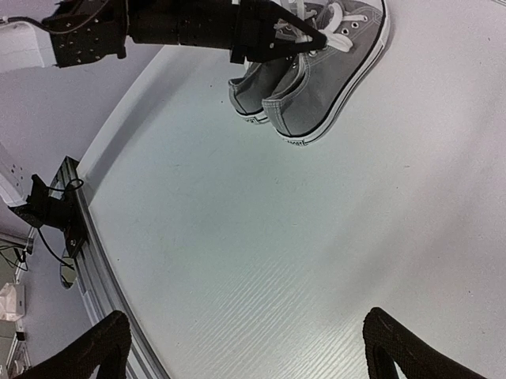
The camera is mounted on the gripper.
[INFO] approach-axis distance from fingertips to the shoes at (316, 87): 22.7 cm
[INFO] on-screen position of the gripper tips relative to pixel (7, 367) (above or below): above
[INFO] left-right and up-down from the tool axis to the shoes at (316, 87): right: 7.1 cm / up: 6.6 cm
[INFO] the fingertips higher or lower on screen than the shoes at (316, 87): lower
